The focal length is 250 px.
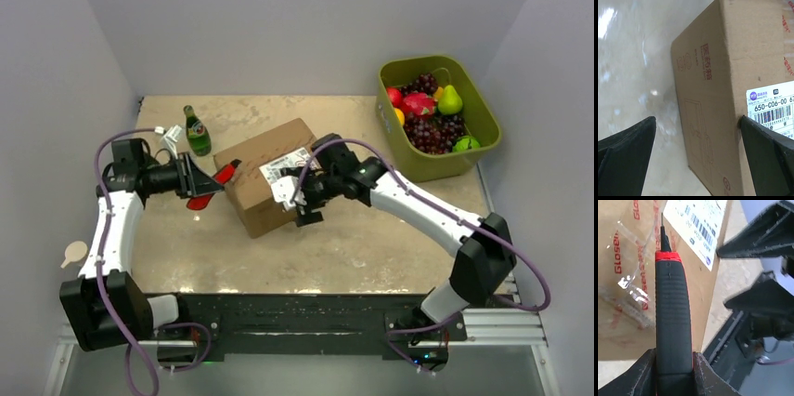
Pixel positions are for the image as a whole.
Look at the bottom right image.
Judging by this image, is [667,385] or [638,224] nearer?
[667,385]

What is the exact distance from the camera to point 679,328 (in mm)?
116

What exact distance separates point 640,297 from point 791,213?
6.81 inches

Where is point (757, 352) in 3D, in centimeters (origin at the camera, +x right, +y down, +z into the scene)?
(17.2, 15.2, 71.2)

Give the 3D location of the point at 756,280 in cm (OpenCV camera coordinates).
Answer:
(19.2, -5.3, 81.6)

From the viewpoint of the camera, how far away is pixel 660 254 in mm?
132

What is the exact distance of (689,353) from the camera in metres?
0.112

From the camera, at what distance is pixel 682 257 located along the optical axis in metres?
0.212

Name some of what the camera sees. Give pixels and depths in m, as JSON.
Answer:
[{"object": "black cutter", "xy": [672, 305], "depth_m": 0.120}]

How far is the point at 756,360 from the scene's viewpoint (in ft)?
2.303

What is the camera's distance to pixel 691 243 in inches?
8.88

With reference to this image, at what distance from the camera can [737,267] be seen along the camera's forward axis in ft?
2.368

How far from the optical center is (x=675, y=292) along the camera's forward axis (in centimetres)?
12.3

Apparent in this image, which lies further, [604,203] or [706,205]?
[706,205]

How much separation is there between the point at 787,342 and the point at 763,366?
0.248m

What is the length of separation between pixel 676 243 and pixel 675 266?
8.4 cm

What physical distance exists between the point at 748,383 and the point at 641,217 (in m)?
0.568

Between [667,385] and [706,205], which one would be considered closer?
[667,385]
